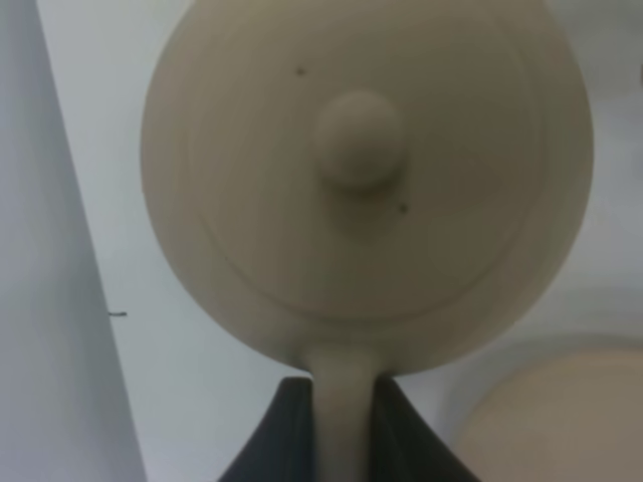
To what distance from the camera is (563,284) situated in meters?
0.20

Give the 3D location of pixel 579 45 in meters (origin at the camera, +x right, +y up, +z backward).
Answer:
(0.075, 0.055, -0.178)

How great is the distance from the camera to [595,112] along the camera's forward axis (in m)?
0.18

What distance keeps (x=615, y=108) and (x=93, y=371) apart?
0.23m

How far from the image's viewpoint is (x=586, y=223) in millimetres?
189

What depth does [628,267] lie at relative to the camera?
0.606ft

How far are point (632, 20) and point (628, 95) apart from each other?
0.066ft

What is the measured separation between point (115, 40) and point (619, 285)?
0.18 metres

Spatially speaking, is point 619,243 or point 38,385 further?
point 38,385

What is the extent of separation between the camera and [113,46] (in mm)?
213

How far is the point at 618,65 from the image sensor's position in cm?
17.3

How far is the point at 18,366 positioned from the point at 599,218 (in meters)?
0.23

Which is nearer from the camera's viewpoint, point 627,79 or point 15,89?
point 627,79

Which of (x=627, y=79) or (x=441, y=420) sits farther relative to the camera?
(x=441, y=420)

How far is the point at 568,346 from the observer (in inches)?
7.95

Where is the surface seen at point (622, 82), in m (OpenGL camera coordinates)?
(0.085, 0.044, -0.173)

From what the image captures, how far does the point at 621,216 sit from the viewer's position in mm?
182

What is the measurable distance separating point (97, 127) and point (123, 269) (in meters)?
0.06

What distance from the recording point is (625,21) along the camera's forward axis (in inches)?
6.66

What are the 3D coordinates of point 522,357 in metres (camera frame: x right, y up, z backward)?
(0.070, -0.041, -0.212)
